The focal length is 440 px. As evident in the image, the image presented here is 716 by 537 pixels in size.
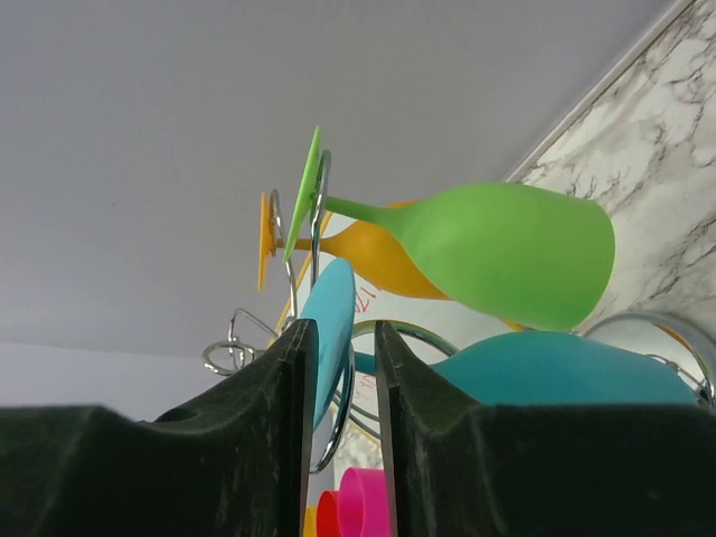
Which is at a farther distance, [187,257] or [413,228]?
[187,257]

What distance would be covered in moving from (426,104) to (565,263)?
340mm

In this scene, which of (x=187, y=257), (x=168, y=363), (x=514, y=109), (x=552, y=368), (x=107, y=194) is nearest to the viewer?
(x=552, y=368)

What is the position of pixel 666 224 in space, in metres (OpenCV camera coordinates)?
(0.275, -0.043, 0.391)

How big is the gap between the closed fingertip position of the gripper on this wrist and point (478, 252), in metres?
0.102

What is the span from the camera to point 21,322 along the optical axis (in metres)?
0.824

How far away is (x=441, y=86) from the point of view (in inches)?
19.05

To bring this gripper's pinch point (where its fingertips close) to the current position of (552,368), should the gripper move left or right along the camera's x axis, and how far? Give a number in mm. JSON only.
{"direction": "right", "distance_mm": 85}

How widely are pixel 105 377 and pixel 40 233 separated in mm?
471

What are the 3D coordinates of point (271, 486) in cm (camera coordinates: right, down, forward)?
(-1.8, 4.2, 8.5)

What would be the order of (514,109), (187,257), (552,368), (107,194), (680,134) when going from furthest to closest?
(187,257), (107,194), (514,109), (680,134), (552,368)

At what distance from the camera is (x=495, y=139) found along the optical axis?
0.555 m

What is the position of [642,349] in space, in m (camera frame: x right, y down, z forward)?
(0.238, 0.066, 0.367)

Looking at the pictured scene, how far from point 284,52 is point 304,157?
138 mm

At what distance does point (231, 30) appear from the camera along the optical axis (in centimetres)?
40.8

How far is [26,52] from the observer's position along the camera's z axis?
1.307 ft

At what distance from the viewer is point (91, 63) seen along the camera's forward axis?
16.26 inches

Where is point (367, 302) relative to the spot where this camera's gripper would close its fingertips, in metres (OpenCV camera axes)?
(0.014, 0.020, 0.415)

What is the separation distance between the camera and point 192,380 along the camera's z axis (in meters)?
1.038

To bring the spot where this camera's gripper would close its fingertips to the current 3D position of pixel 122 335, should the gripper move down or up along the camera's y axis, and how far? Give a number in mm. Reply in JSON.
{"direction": "down", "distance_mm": 113}

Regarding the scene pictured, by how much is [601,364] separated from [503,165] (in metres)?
0.457

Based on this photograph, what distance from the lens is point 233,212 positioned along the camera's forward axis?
61.7 cm

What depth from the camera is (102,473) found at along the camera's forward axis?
0.037 meters

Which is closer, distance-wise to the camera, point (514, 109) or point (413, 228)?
point (413, 228)

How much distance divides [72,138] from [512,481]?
0.580 m

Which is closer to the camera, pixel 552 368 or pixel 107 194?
pixel 552 368

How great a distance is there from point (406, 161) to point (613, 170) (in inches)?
9.43
